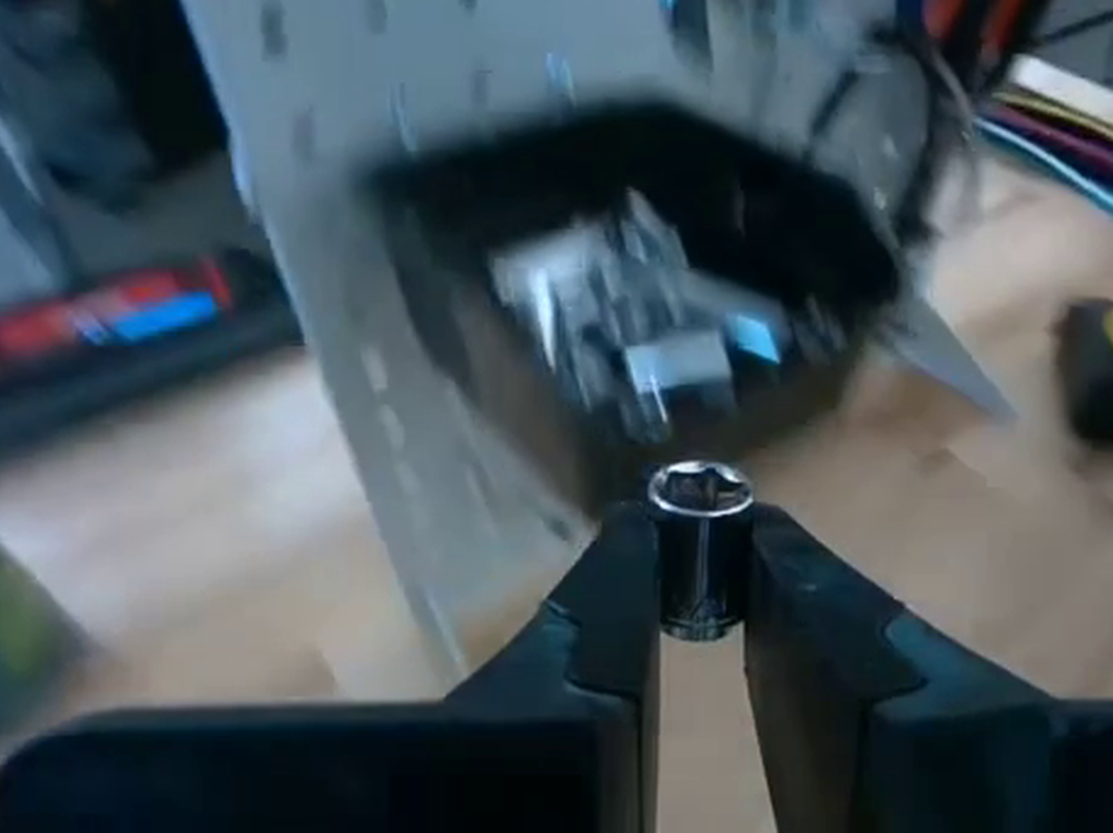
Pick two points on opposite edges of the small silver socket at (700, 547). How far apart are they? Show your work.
Physical span: about 2.3 cm
Edges: (700, 461), (700, 641)
Span in pixels = 641 - 461 = 180 px
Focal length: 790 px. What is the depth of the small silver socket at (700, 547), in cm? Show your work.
Depth = focal length * physical span / span in pixels = 790 * 2.3 / 180 = 10.1 cm
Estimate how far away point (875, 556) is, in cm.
38.2
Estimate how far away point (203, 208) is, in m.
2.16
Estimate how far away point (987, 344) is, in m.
0.49
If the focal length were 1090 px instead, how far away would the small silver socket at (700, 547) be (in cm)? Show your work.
Depth = focal length * physical span / span in pixels = 1090 * 2.3 / 180 = 13.9 cm
